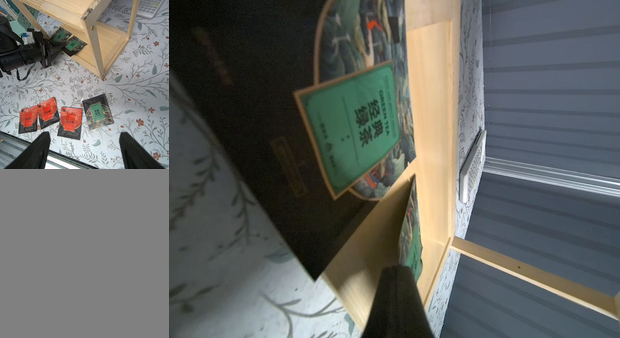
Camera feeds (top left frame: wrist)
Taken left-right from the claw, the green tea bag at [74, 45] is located five centimetres to the left.
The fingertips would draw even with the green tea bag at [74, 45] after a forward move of thirty-four centimetres.
